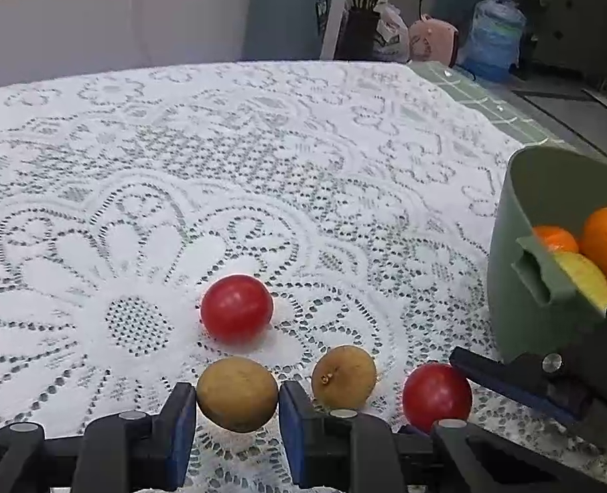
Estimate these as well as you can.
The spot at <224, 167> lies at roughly three hundred thirty-seven millimetres from the camera.
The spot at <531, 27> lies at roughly two thousand three hundred millimetres from the camera.
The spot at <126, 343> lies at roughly two hundred seven millimetres from the camera.
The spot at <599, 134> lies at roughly two thousand one hundred forty-eight millimetres from the camera.
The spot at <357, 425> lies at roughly one hundred millimetres from the camera.
